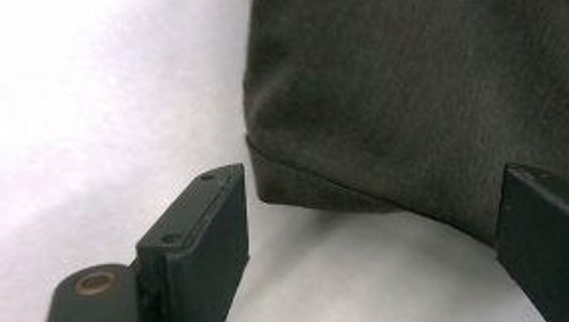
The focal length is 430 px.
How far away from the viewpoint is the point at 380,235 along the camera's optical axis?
0.16m

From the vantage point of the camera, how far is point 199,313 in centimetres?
7.5

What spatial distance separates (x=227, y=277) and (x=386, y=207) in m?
0.08

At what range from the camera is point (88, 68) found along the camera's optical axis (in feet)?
0.55

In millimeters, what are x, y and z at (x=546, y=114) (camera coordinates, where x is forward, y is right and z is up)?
(156, 101, 18)

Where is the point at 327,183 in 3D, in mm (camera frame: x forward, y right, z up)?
(146, 15, -8)

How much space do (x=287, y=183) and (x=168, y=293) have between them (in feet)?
0.26

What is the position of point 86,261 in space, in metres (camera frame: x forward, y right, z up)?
(0.144, -0.062, -0.032)

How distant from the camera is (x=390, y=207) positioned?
15.6 centimetres

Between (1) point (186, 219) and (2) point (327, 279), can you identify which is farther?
(2) point (327, 279)

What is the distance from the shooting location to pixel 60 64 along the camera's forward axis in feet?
0.55

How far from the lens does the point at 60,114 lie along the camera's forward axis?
0.16 meters

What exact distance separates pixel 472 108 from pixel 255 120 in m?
0.08

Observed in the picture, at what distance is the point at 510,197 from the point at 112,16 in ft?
0.52

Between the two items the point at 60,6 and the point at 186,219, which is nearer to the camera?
the point at 186,219

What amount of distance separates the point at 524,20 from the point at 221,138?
122 millimetres

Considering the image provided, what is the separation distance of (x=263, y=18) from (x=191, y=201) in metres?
0.09

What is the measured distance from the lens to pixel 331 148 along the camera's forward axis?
14.9 cm

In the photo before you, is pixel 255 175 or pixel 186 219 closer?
pixel 186 219

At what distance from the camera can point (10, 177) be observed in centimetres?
15.0

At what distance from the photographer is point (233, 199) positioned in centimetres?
9.4
